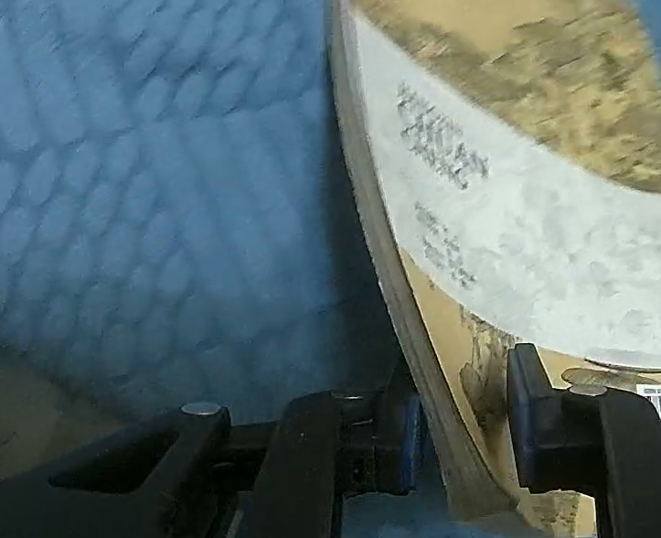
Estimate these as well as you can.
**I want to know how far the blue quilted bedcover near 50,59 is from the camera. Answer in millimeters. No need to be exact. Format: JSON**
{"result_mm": 168}

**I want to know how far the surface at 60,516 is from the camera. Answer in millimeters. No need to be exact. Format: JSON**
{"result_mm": 71}

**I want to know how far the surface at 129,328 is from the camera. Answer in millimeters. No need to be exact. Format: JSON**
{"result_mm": 175}

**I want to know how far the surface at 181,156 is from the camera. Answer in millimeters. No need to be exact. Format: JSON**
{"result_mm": 189}

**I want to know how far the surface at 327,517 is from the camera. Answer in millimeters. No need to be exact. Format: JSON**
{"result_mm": 73}

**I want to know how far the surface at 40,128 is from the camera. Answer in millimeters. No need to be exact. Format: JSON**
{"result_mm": 166}

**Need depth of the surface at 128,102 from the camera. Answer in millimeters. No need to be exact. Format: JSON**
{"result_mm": 181}

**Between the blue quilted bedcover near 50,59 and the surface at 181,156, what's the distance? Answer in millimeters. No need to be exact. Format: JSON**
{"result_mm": 47}

